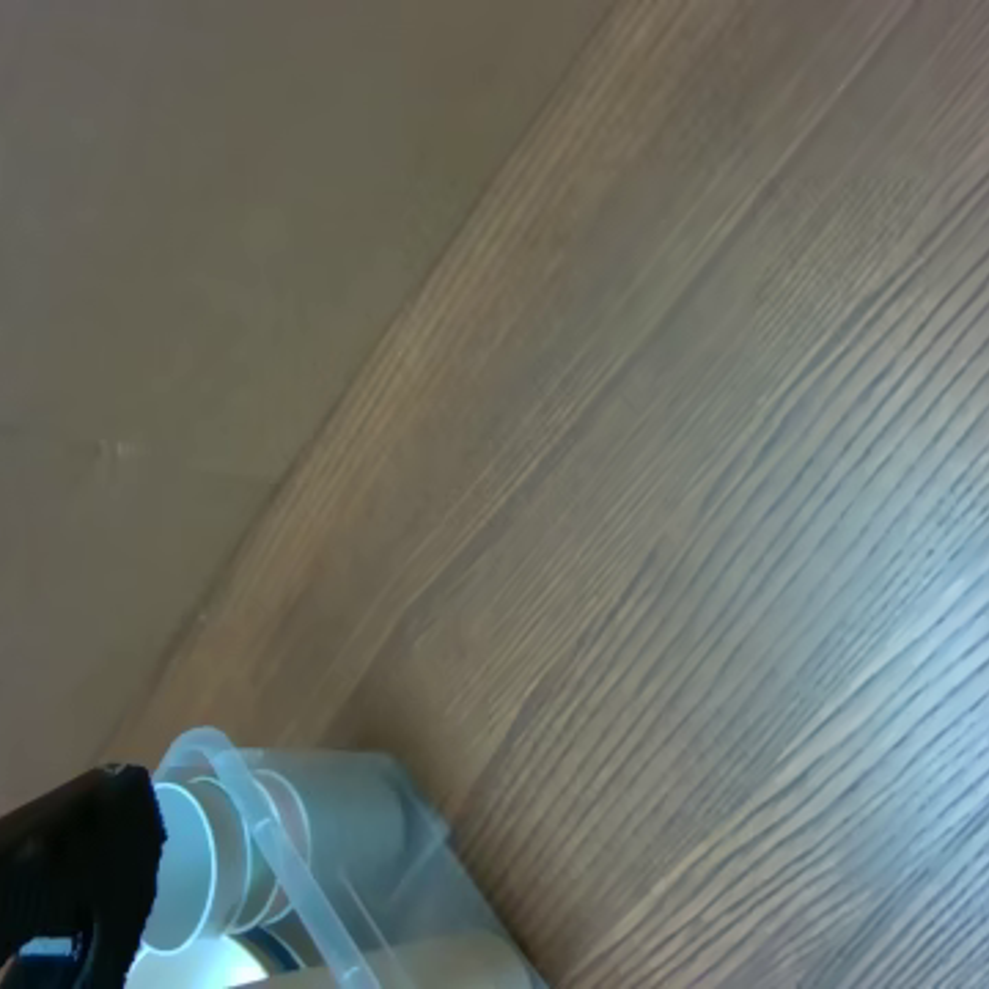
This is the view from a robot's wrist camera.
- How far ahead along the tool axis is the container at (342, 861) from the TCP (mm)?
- ~265 mm
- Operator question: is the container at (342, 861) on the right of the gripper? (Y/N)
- N
